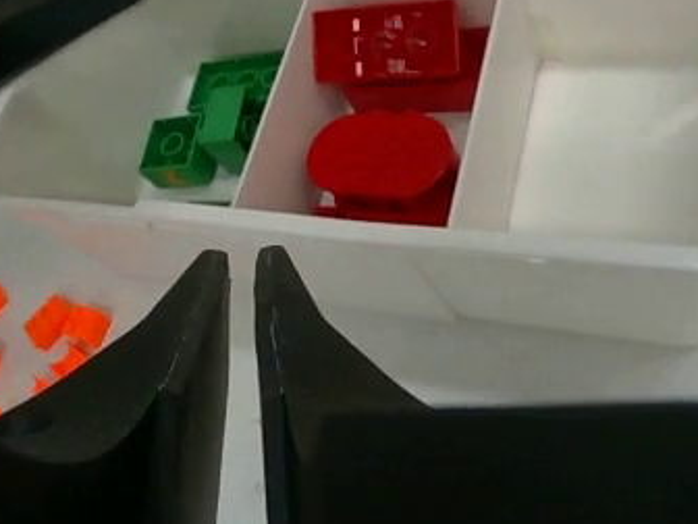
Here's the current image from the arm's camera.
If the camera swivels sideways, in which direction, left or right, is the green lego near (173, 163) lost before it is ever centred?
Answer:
Right
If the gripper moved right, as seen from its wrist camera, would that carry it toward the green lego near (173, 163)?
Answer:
No
